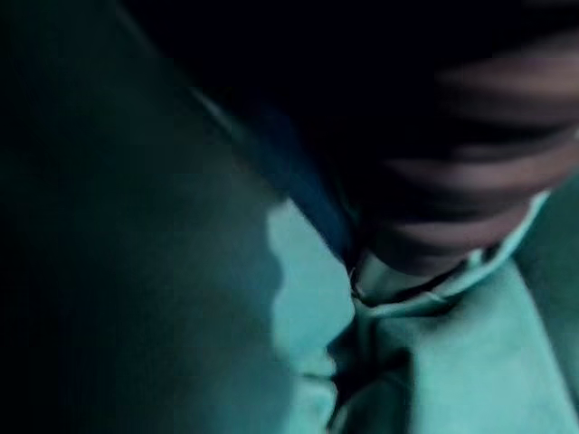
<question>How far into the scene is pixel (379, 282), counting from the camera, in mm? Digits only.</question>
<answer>89</answer>
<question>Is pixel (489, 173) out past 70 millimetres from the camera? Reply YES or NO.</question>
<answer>NO</answer>
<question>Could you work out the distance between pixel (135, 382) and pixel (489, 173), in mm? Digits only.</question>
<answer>77</answer>
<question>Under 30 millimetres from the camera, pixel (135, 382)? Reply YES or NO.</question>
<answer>NO</answer>
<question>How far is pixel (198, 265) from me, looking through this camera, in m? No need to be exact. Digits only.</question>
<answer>0.06</answer>
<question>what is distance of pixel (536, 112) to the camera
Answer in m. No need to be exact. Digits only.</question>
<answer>0.04</answer>
